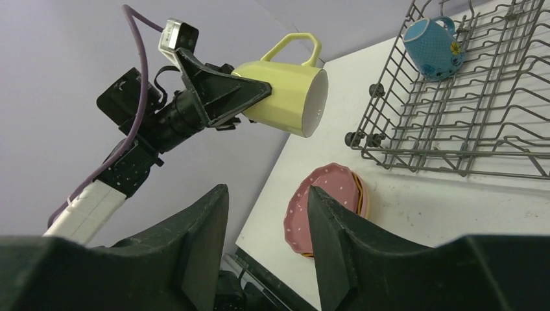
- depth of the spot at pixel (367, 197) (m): 0.517
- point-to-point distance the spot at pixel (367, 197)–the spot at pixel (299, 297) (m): 0.248
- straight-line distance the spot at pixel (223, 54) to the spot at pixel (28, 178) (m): 0.588
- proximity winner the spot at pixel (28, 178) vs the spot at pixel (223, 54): spot at pixel (28, 178)
